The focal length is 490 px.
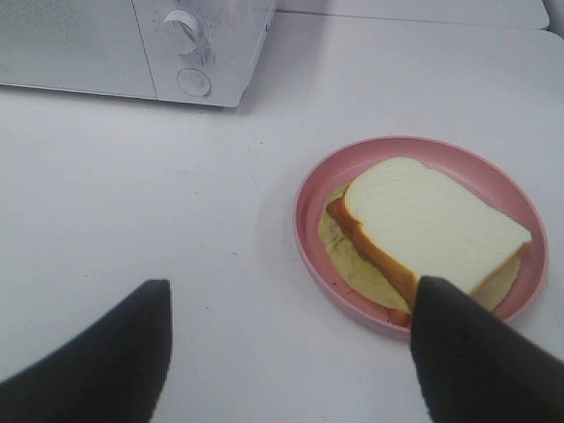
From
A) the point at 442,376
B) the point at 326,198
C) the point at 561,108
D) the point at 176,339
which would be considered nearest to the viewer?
the point at 442,376

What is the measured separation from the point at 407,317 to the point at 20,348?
0.957 ft

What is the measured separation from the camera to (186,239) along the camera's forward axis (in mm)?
444

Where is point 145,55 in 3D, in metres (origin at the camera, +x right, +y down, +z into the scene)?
(-0.141, -0.161, 0.500)

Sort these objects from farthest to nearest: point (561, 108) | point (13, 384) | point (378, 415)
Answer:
point (561, 108)
point (378, 415)
point (13, 384)

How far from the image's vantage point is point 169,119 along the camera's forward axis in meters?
0.550

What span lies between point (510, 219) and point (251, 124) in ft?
0.930

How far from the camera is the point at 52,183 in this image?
490 millimetres

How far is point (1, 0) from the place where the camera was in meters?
0.482

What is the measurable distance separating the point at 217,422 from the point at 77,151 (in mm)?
319

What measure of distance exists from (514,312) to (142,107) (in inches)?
17.08

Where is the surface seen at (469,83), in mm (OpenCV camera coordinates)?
(229, -156, 587)

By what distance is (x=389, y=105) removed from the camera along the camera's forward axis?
56.1cm

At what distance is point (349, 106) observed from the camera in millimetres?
559

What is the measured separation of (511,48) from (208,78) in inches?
16.04

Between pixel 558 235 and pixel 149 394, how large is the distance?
1.438 feet

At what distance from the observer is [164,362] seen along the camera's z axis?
0.380 feet

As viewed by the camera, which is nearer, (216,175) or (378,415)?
(378,415)

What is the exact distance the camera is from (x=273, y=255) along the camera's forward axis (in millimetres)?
431

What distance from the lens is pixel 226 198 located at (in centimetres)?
47.4

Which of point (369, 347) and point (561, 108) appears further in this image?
point (561, 108)

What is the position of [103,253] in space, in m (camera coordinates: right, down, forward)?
(-0.156, 0.036, 0.436)

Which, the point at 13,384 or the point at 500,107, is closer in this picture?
the point at 13,384
